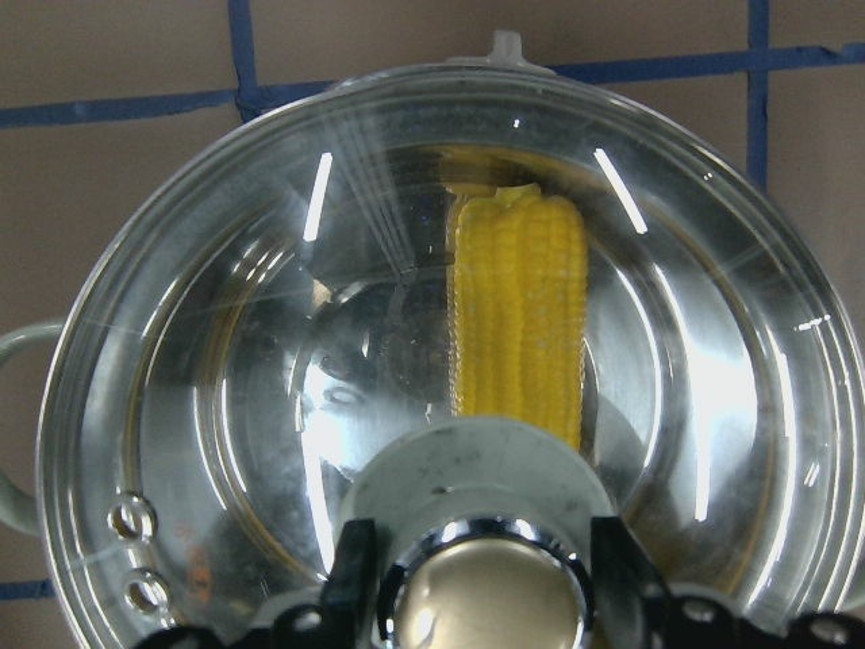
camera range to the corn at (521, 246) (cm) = 20.5
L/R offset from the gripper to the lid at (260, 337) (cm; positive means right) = -8.1
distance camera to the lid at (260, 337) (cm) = 24.4
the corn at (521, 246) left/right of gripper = right
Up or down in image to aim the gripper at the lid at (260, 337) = up
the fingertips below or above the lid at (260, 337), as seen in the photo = below
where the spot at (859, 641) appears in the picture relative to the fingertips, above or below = below
